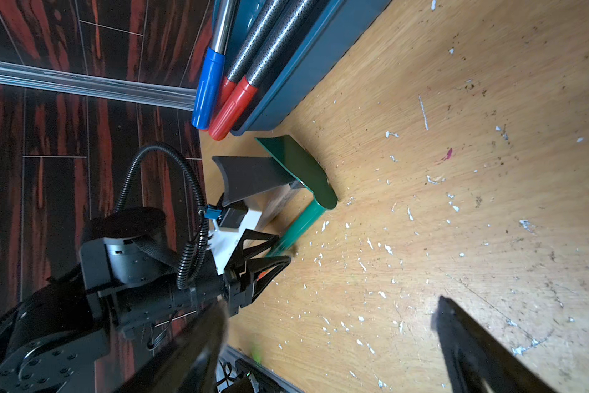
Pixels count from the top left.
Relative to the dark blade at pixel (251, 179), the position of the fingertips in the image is lower.
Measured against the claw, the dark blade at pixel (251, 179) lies left.
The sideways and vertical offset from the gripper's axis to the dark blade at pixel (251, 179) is 9.0 cm to the left and 4.3 cm down.
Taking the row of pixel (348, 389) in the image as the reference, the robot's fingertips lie above it.
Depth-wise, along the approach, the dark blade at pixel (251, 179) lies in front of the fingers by 19.2 cm.
